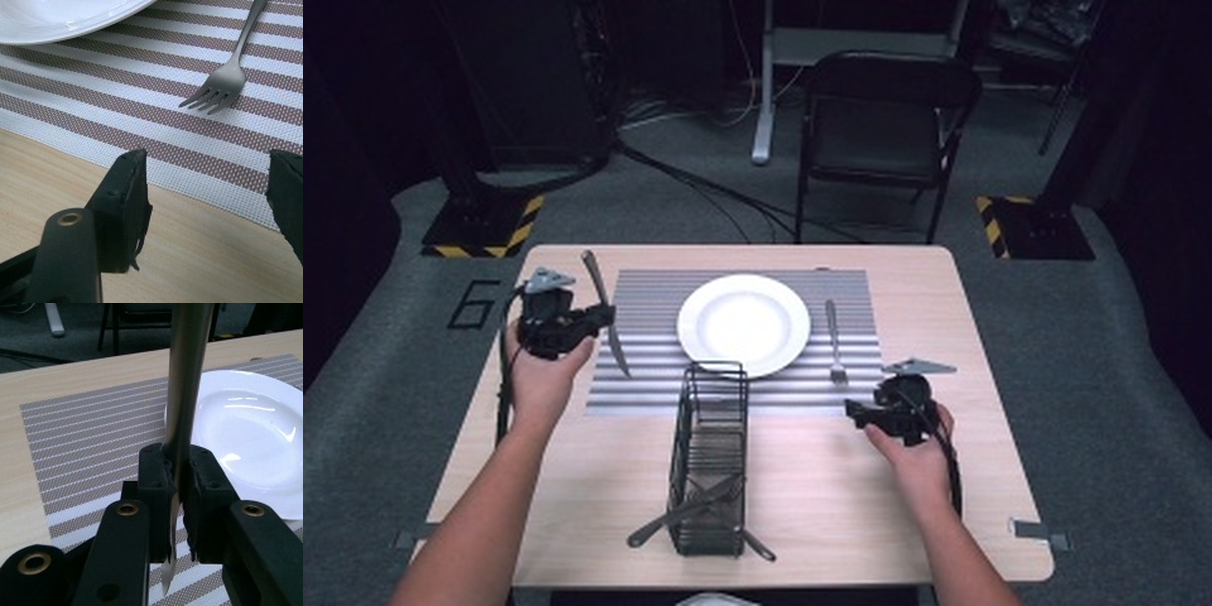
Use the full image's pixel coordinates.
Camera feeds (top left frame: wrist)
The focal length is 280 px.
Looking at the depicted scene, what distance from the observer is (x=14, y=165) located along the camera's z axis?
0.605 ft

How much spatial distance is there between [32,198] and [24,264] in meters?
0.109

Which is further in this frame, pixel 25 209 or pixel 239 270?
pixel 25 209

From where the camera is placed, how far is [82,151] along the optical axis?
175 millimetres

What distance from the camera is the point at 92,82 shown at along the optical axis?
0.202 meters

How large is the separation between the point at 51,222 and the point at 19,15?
8.85 inches

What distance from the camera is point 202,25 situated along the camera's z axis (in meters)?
0.202

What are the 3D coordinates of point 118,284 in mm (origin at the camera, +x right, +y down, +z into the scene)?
(-15, 63, 133)

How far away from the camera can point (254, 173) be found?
13.9cm

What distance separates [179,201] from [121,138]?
0.055 meters

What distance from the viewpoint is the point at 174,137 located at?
162mm

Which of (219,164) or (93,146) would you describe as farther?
(93,146)

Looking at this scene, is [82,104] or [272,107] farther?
[82,104]

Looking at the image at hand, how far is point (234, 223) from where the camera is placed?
0.428 ft

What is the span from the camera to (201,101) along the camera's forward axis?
146mm

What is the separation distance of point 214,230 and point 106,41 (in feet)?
0.549

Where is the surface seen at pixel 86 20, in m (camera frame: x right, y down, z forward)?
(-0.040, -0.082, 0.178)
